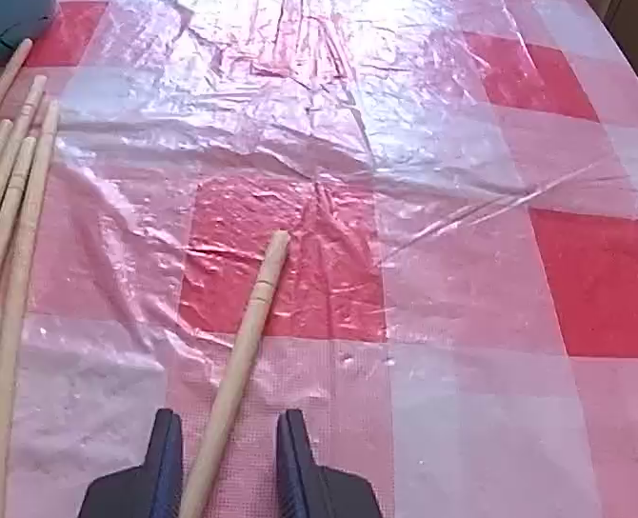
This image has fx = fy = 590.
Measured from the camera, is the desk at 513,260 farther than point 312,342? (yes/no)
Yes

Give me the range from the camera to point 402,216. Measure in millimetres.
That's 178 millimetres.

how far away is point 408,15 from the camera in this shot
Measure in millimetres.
About 259 millimetres from the camera.

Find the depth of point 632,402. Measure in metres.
Around 0.147 metres.

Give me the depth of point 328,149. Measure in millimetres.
I'd estimate 191 millimetres.

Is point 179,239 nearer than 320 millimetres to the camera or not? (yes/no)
Yes

